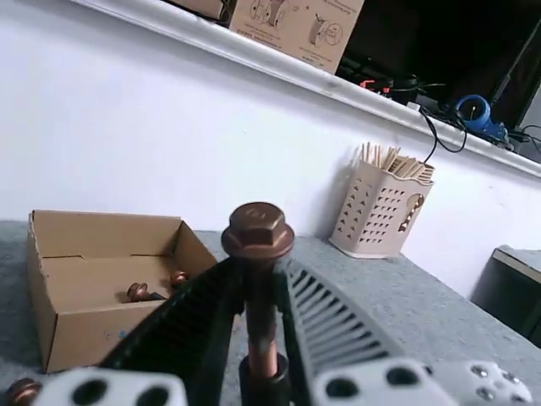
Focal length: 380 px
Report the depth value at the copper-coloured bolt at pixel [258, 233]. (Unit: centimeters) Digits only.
10.8
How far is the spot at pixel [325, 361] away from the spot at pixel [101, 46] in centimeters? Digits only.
41.7
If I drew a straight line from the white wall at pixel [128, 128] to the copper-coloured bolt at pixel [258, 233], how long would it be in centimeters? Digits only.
38.6
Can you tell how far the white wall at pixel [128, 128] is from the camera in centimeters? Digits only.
44.5
